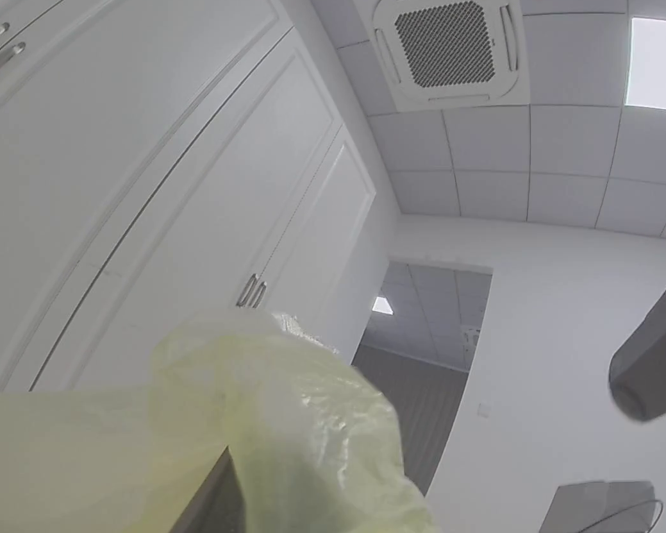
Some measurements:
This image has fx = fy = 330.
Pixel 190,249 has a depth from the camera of 0.7 m.
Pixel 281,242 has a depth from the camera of 1.0 m.
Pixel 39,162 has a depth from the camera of 0.4 m.
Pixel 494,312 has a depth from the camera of 2.5 m.
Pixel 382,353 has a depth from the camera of 6.9 m.
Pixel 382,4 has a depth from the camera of 1.6 m.
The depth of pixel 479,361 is 2.3 m.
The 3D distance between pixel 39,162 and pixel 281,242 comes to 0.7 m.
